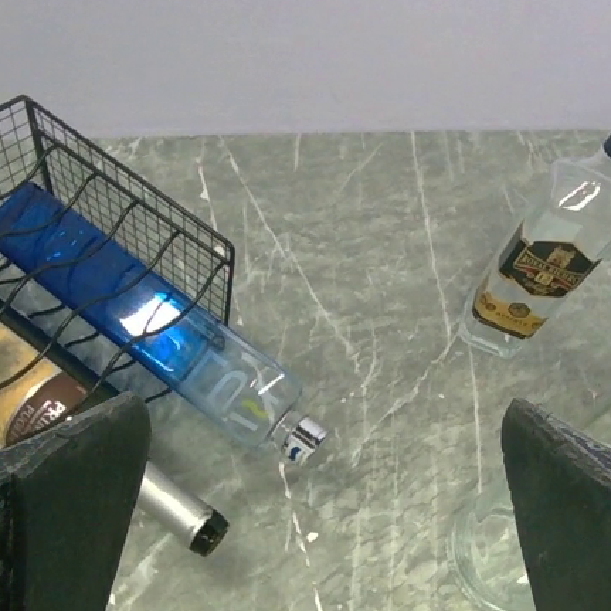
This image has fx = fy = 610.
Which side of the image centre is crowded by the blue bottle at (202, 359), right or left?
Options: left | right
left
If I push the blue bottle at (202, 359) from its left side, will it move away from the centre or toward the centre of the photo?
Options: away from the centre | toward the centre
toward the centre
